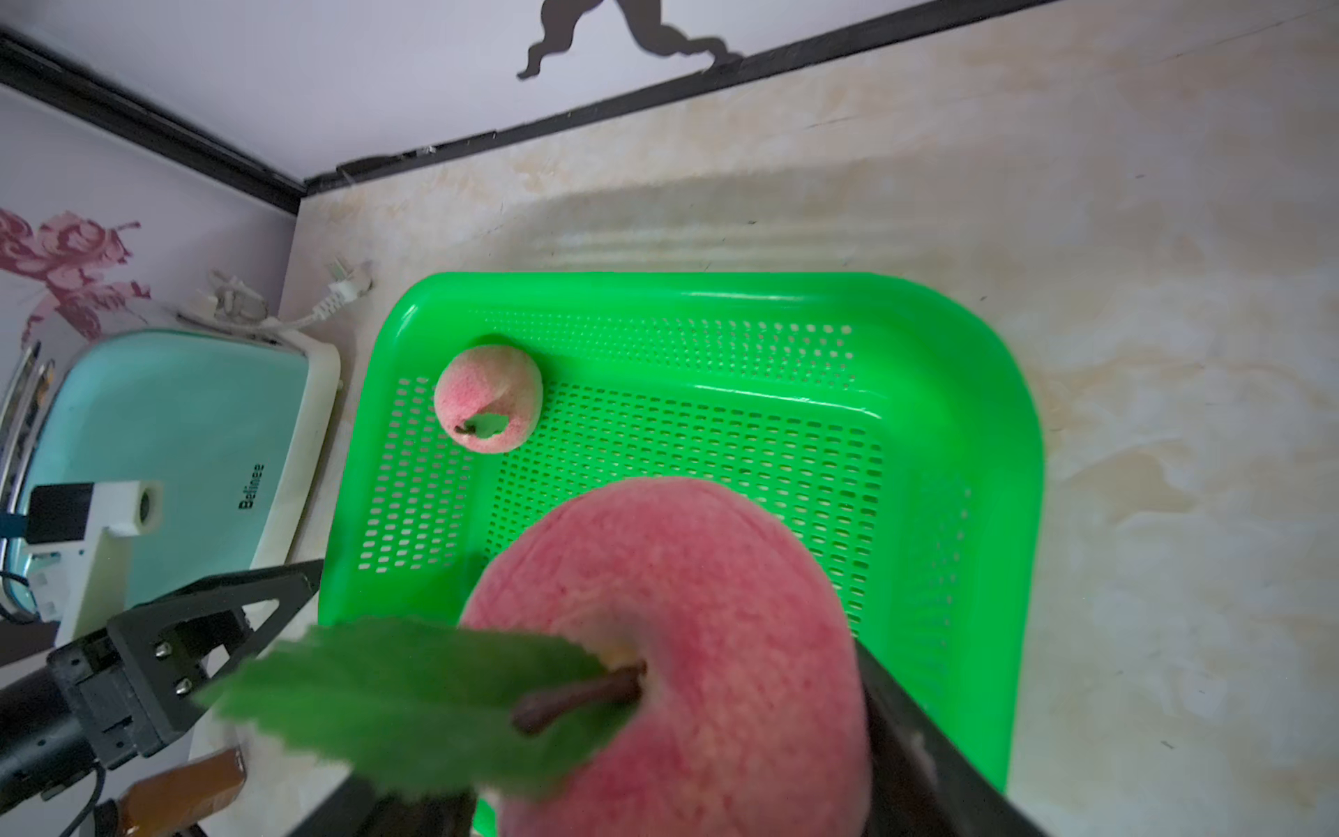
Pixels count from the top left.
object width the peach at 490,388	0.072m
